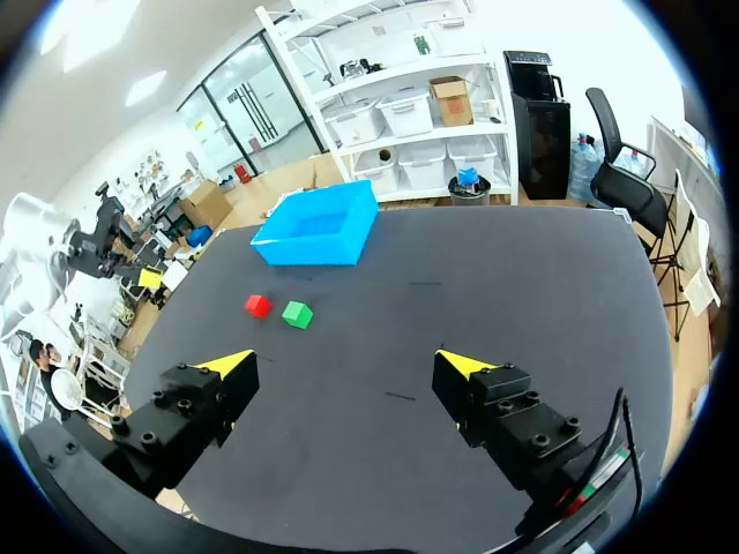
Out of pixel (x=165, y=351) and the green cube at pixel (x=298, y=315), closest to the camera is the green cube at pixel (x=298, y=315).
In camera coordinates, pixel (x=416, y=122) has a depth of 1.12 m.
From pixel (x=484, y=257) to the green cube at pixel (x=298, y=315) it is 0.29 m.
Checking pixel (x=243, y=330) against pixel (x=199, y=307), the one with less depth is pixel (x=243, y=330).
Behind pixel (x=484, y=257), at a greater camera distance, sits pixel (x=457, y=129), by 0.76 m.
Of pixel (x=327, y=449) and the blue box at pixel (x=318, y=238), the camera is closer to pixel (x=327, y=449).
